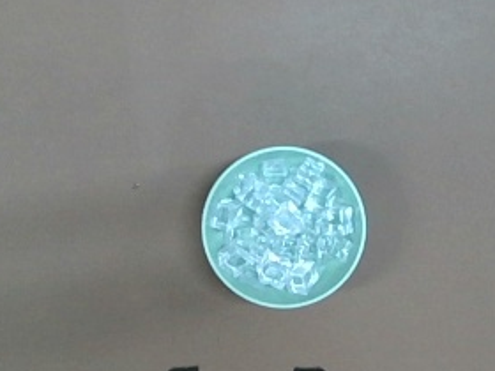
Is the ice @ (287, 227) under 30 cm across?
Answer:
Yes.
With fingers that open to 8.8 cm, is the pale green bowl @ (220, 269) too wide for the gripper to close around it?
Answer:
Yes.
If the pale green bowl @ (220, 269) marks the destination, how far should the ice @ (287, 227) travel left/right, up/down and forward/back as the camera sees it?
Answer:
5.5 cm left, 3.4 cm down, 0.9 cm back.
